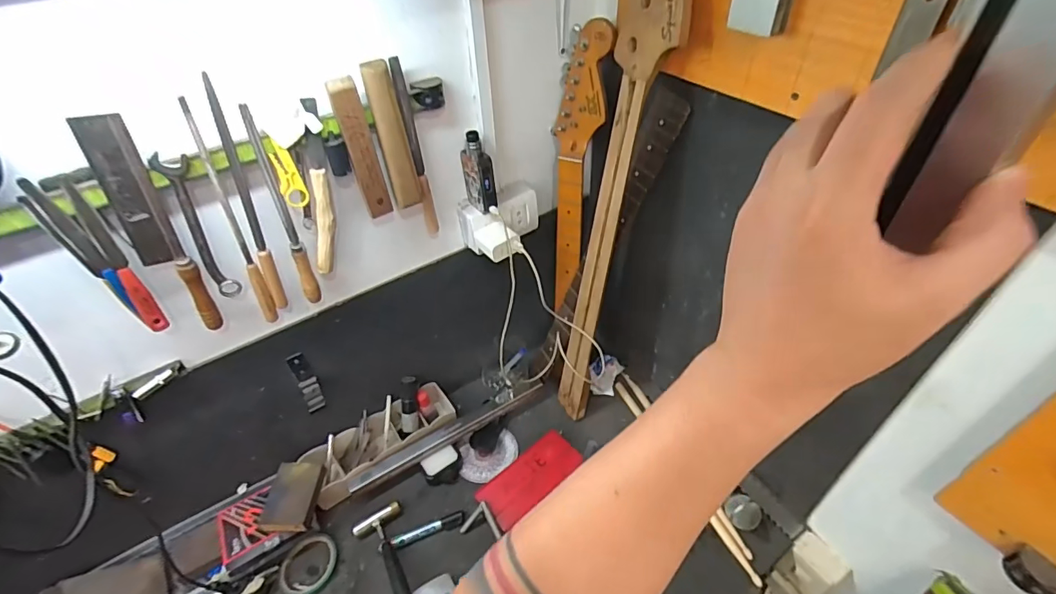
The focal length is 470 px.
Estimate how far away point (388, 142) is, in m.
0.58
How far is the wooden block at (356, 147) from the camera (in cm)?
58.1
